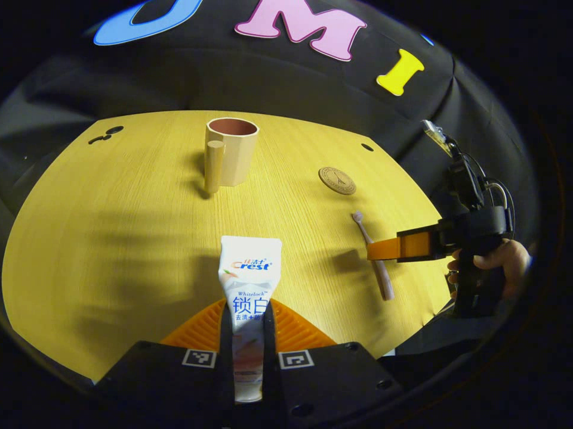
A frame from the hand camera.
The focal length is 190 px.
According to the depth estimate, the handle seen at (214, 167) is 0.217 metres from the camera.
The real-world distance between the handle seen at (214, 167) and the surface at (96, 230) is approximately 0.200 metres.
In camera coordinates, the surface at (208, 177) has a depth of 0.229 metres.
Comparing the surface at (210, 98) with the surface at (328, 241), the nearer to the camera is the surface at (328, 241).
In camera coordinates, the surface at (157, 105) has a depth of 0.387 metres.
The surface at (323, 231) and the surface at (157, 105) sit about 0.593 metres from each other.
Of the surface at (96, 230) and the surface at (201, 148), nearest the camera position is the surface at (96, 230).
